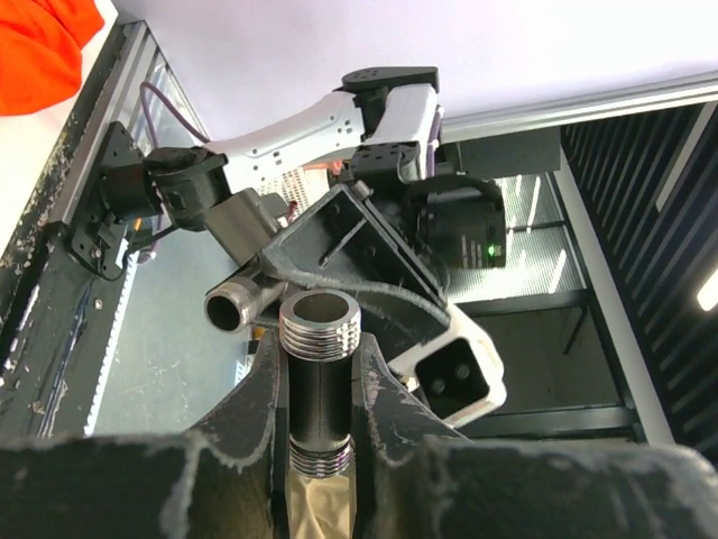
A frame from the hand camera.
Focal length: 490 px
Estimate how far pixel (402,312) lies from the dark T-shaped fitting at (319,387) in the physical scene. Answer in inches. 6.7 inches
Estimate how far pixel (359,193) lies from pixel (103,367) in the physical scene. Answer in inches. 15.5 inches
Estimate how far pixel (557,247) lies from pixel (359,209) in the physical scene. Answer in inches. 182.9 inches
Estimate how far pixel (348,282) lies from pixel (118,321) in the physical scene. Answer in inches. 16.2 inches
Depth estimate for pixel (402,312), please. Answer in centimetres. 26.0 centimetres
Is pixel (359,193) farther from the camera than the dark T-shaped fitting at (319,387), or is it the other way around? Pixel (359,193)
